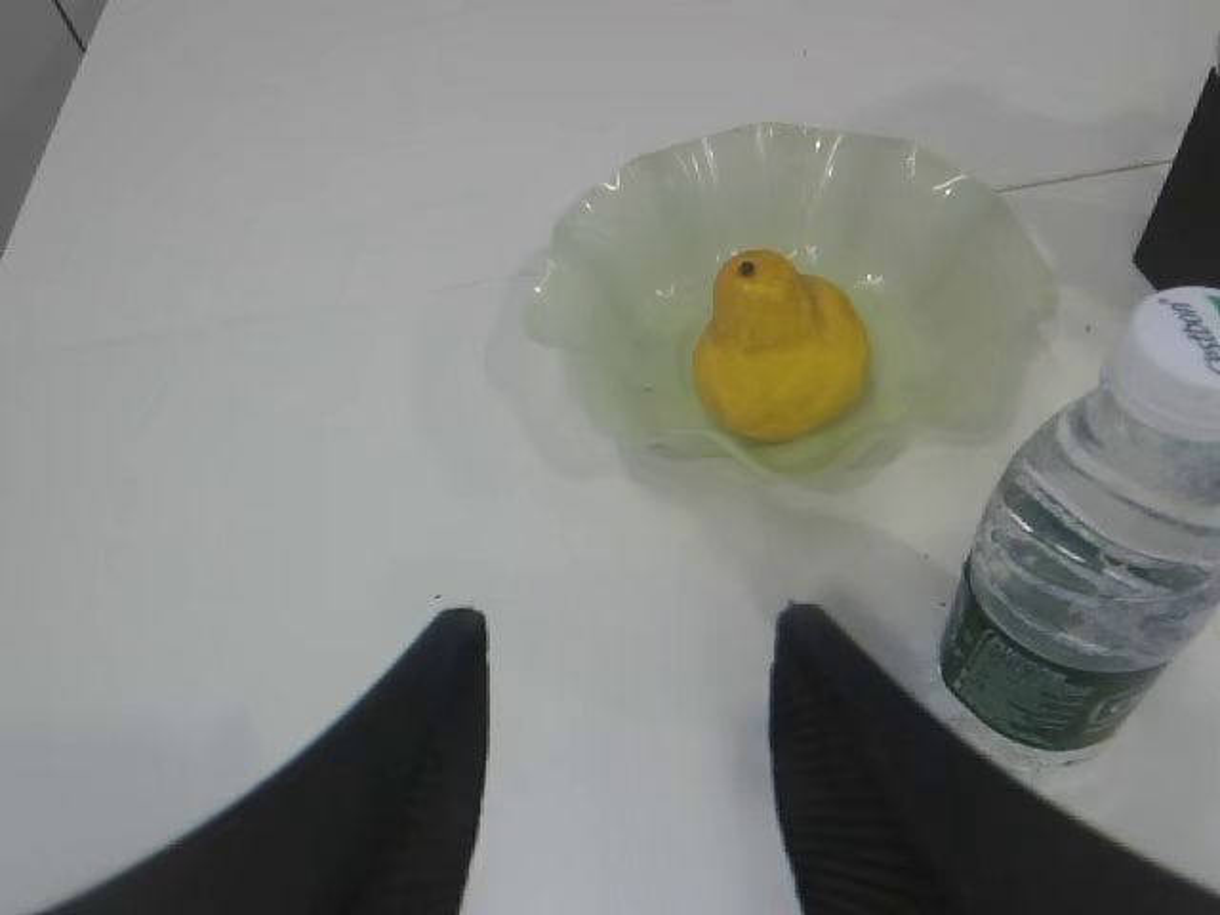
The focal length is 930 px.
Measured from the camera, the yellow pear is 36.8 cm away.
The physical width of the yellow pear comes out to 6.9 cm.
